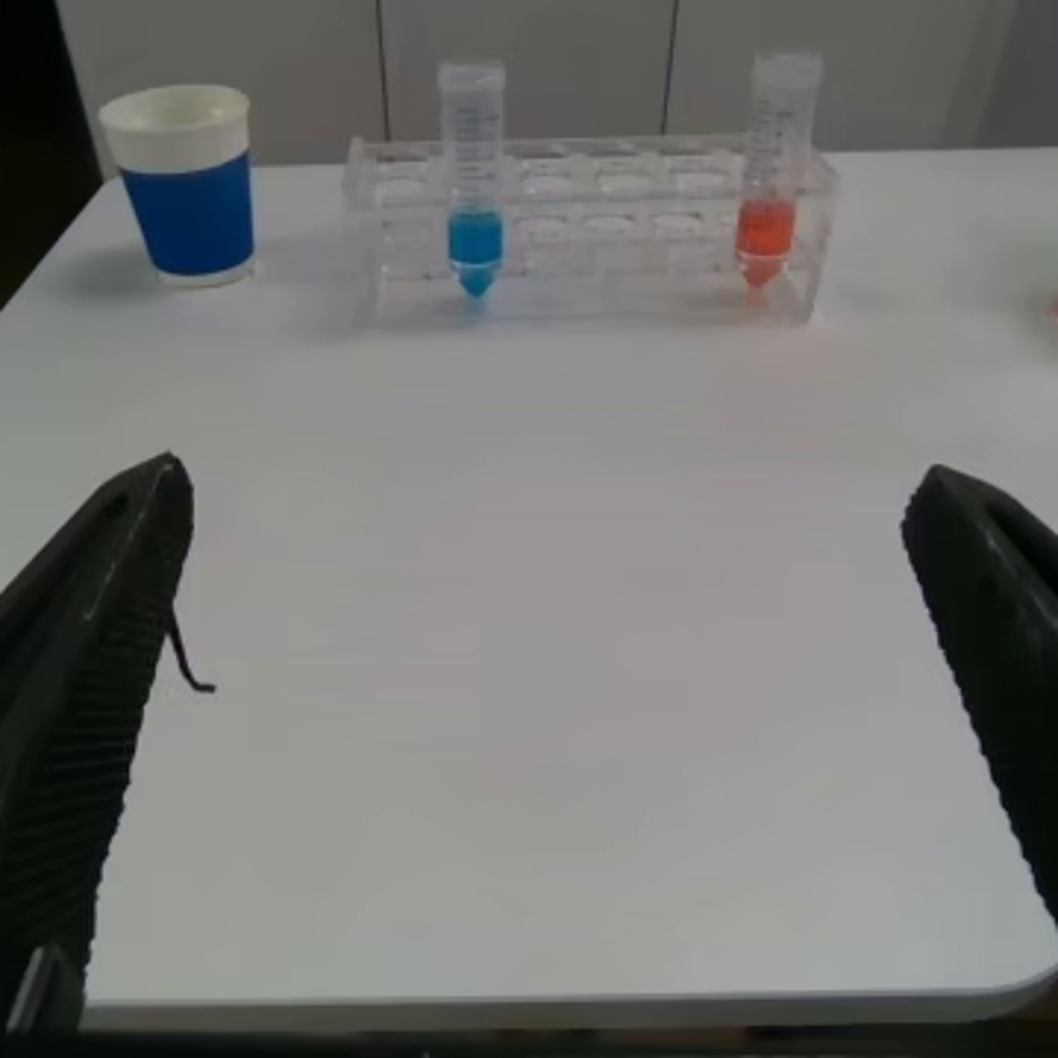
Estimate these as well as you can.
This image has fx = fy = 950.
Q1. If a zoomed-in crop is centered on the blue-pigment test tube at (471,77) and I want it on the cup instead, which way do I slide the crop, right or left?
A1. left

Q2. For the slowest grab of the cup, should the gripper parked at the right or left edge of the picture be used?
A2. right

